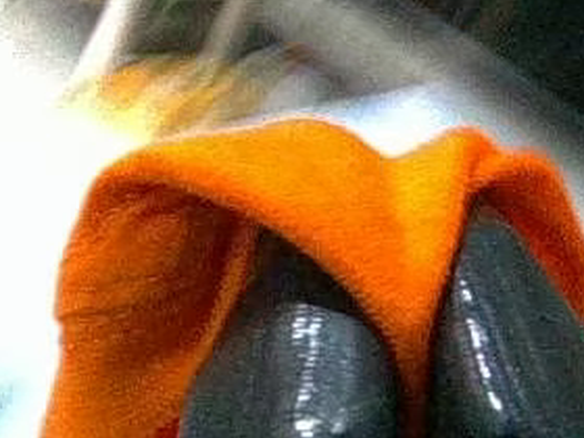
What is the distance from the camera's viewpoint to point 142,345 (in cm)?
8.9

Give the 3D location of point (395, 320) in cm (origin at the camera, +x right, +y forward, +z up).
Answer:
(0.8, 6.5, -0.8)

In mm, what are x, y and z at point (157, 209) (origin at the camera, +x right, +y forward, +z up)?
(-13, 82, 1)

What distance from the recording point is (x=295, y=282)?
69 mm

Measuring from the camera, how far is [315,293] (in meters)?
0.067

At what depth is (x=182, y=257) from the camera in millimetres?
84

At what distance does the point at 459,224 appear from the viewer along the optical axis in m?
0.074

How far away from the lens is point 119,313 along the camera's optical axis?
0.088m

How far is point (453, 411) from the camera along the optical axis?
0.062 m

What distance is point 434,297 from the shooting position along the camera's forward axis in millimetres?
67

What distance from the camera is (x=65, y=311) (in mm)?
90
